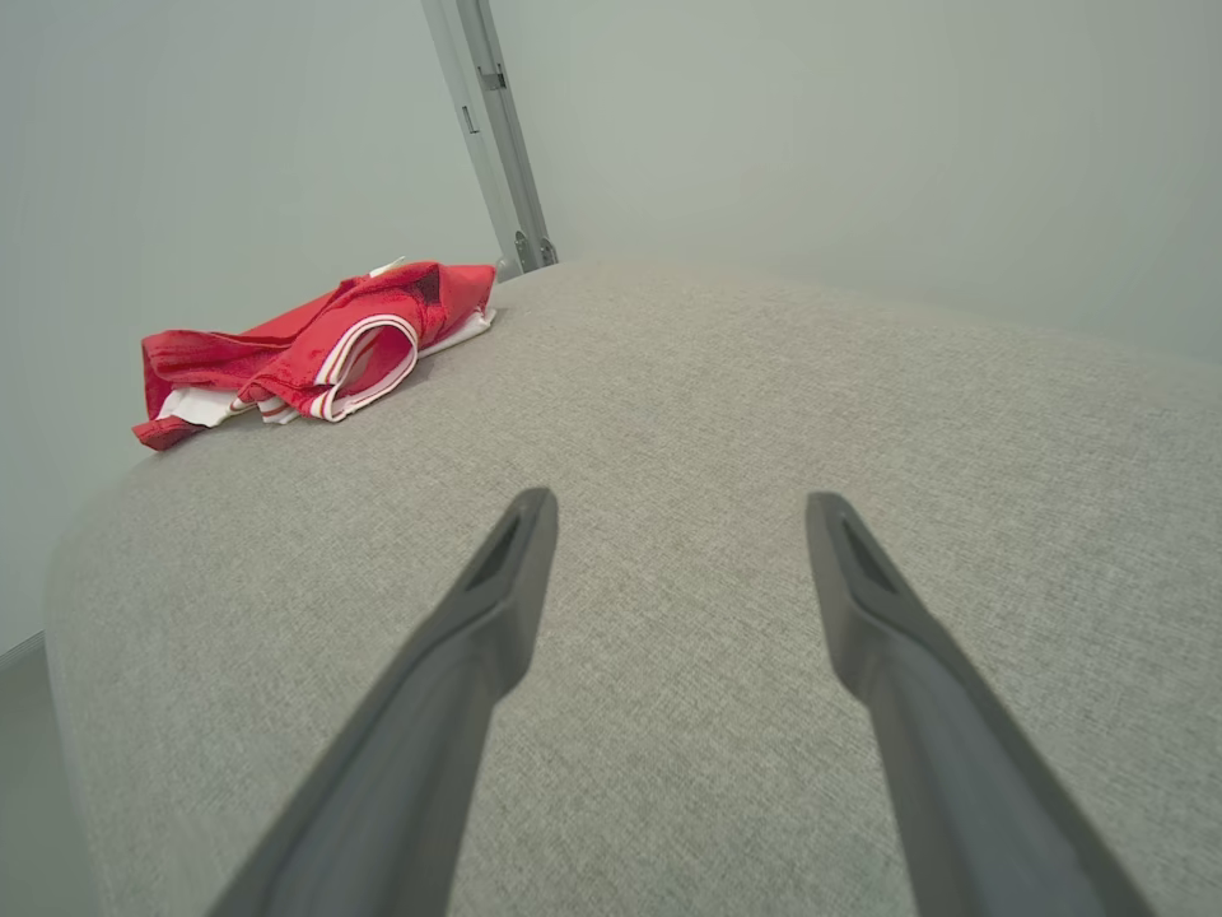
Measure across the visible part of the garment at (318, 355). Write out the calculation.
Physical size: about 27.2 cm
Edge pixels: (146, 407), (490, 305)
Apparent size = sqrt((490 - 146)^2 + (407 - 305)^2) = 359 px
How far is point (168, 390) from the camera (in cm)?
46.1
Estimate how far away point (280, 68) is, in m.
0.726
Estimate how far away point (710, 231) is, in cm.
84.6
